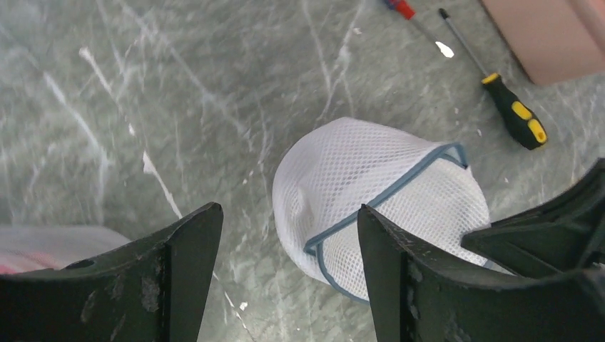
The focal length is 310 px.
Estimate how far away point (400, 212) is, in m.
0.275
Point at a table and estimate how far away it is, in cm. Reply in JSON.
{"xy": [242, 171], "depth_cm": 30.8}
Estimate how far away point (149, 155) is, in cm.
29.2
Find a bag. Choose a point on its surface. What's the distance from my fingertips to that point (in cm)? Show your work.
Where the fingertips would meet: at (289, 209), depth ≈ 14.9 cm
Bag: at (378, 200), depth ≈ 21.8 cm
Forward = object depth - fingertip depth = 21.8 - 14.9 = 6.9 cm
Right of the fingertips ≈ 6.0 cm
Down from the fingertips ≈ 0.2 cm
Distance = √(forward² + right² + down²) = √(6.9² + 6.0² + 0.2²) = 9.1 cm
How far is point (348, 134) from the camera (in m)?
0.245
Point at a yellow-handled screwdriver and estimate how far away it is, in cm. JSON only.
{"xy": [514, 115], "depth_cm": 35.0}
